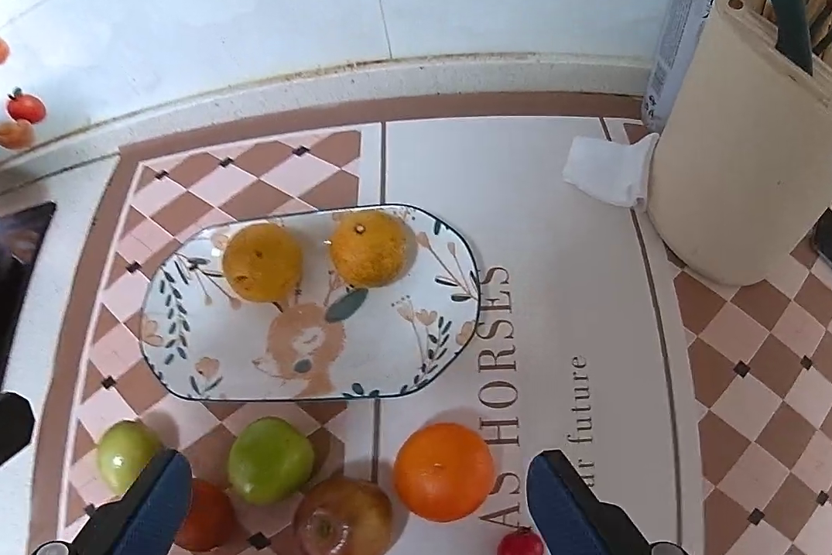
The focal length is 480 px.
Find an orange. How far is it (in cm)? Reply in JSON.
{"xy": [444, 464], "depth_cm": 27.5}
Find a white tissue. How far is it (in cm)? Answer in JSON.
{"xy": [612, 171], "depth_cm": 36.9}
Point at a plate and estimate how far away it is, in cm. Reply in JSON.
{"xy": [332, 342], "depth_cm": 36.1}
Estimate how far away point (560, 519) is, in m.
0.091
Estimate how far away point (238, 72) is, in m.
0.438
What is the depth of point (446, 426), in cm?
29.2
